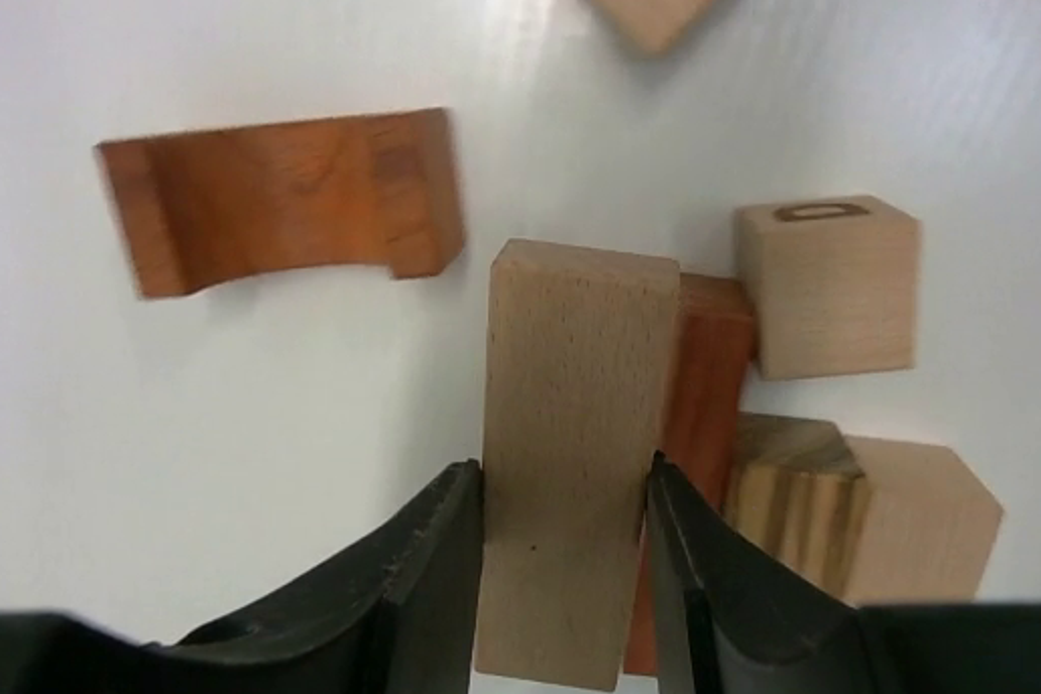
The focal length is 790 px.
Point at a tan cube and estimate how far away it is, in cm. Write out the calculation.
Position in the image: (826, 265)
Edges: (749, 294), (916, 279)
Apparent span = sqrt((916 - 749)^2 + (294 - 279)^2) = 168 px
True span: about 3.1 cm
Distance from the camera = focal length * true span / apparent span = 790 * 3.1 / 168 = 14.6 cm
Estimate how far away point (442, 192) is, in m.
0.156
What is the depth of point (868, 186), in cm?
17.0
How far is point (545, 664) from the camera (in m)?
0.156
